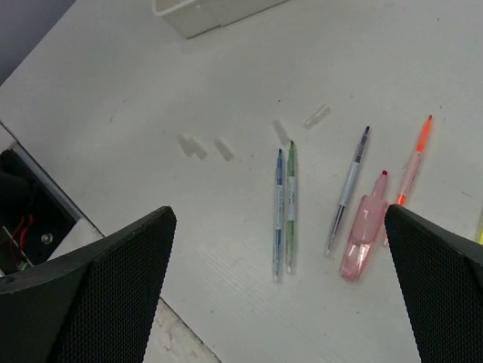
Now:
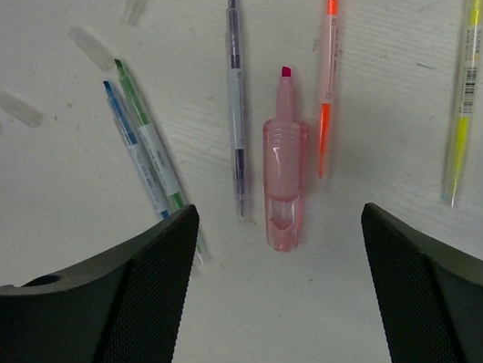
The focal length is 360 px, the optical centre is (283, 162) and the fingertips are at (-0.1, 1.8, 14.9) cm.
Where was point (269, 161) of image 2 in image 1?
[358, 218]
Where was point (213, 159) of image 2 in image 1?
[322, 209]
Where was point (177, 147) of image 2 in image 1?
[303, 197]
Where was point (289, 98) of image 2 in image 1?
[382, 187]
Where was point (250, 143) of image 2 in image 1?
[349, 206]
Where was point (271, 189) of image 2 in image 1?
[354, 234]
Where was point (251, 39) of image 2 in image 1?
[369, 152]
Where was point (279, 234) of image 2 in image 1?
[349, 266]
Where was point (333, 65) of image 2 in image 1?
[412, 177]
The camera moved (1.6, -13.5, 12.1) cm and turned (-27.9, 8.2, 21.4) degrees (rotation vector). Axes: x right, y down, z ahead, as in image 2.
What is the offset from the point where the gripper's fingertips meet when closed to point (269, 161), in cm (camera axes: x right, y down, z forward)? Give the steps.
Same point in image 1: (358, 218)
Lens distortion: small
Without the rotation = (358, 218) rotated by (27.9, -8.2, -21.4) degrees = (290, 19)
Disparity in y = 19 - 161 = -142 px
Pixels from centre = 19 - 162 = -143 px
Depth = (focal length * move down - pixels from centre * move ahead) / disparity = (360 * (-13.5) - (-143) * 12.1) / (-142) = (-4860 - (-1730.3)) / (-142) = -3129.7 / (-142) = 22.0 cm
Right of the camera = (x - centre x) * depth / focal length = (269 - 283) * 22.0 / 360 = -0.9 cm
Down from the camera = (y - centre y) * depth / focal length = (161 - 162) * 22.0 / 360 = -0.1 cm
Offset = (right, down, depth) - fingertips = (-0.9, -0.1, 22.0) - (-0.1, 1.8, 14.9) = (-0.8, -1.9, 7.1) cm
Between the fingers? no
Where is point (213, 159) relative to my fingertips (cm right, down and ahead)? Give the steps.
Same point in image 1: (322, 209)
Lens distortion: small
Without the rotation = (322, 209) rotated by (27.9, -8.2, -21.4) degrees = (252, 23)
Disparity in y = 23 - 159 = -136 px
Pixels from centre = 23 - 162 = -139 px
Depth = (focal length * move down - pixels from centre * move ahead) / disparity = (360 * (-13.5) - (-139) * 12.1) / (-136) = (-4860 - (-1681.9)) / (-136) = -3178.1 / (-136) = 23.4 cm
Right of the camera = (x - centre x) * depth / focal length = (213 - 283) * 23.4 / 360 = -4.5 cm
Down from the camera = (y - centre y) * depth / focal length = (159 - 162) * 23.4 / 360 = -0.2 cm
Offset = (right, down, depth) - fingertips = (-4.5, -0.2, 23.4) - (-0.1, 1.8, 14.9) = (-4.4, -2.0, 8.5) cm
Between the fingers? no
